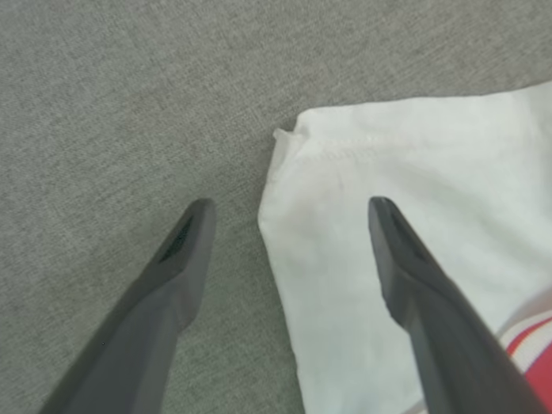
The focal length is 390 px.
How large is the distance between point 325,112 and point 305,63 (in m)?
0.020

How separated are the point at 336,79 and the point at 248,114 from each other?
1.35 inches

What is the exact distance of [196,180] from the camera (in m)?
0.136

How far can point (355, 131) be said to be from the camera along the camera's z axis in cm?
13.5

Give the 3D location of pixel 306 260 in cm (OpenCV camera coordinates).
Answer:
(1.1, 1.8, 13.6)

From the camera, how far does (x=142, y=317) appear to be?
0.235 feet

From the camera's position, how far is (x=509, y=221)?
0.445 feet

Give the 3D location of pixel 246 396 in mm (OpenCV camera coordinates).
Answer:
(-10, 67, 139)

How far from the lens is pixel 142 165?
136 mm

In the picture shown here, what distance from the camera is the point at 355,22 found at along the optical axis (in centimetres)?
13.6

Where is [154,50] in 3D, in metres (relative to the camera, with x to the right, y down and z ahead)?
(-0.044, -0.057, 0.136)

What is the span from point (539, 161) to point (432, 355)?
0.347 ft

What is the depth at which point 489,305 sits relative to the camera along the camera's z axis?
139 mm

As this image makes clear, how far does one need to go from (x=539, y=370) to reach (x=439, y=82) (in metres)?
0.112

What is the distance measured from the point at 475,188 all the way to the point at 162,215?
0.110 m

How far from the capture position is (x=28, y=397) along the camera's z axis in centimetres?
13.8

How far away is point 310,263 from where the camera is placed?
136mm

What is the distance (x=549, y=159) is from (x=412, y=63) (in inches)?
2.42
